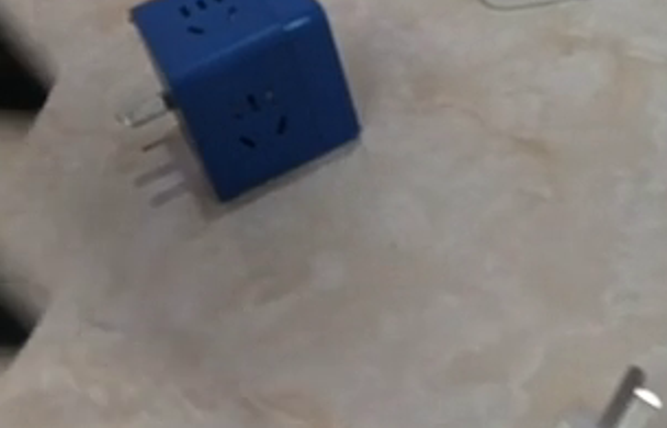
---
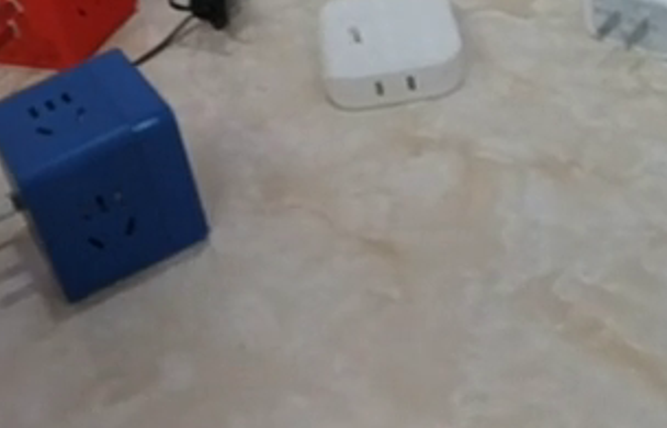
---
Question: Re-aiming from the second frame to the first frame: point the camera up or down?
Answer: down

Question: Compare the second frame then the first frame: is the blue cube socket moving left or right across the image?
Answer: right

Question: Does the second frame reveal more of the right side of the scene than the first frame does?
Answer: yes

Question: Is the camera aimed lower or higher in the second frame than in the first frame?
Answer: higher

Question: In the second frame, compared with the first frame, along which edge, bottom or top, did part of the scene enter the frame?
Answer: top

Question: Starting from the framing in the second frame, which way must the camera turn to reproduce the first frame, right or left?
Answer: left

